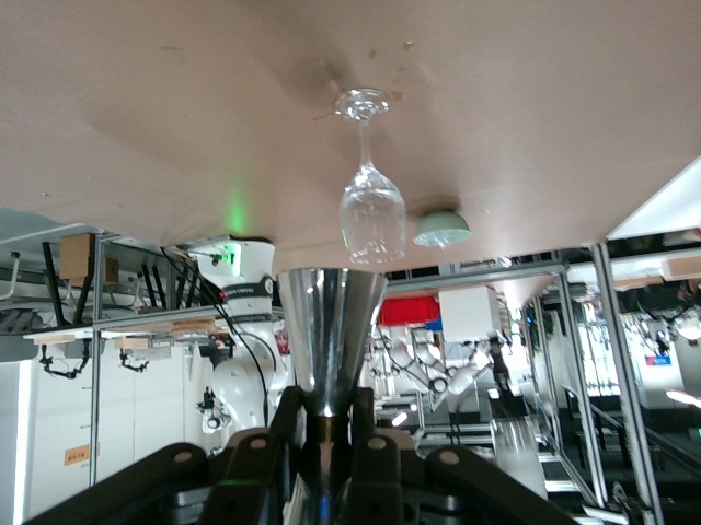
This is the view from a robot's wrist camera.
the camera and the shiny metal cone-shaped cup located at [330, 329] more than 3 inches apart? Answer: yes
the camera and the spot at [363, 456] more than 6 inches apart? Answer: no
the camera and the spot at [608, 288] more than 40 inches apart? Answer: yes
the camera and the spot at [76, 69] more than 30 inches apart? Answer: no
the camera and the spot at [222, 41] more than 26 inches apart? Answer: no
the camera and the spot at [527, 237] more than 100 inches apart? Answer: no
